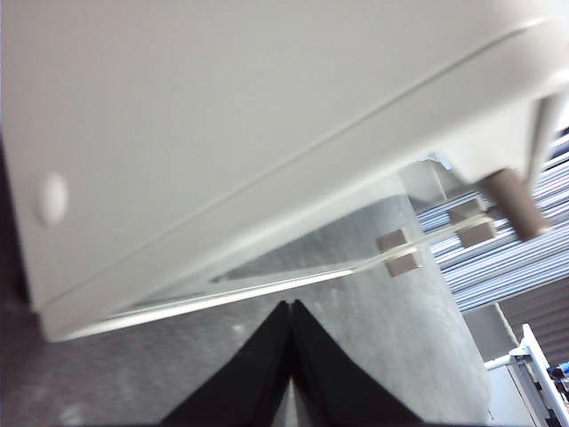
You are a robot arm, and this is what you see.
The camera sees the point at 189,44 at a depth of 0.119 m.
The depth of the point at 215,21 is 0.114 m.
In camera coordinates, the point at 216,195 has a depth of 0.112 m.
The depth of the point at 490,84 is 0.080 m.
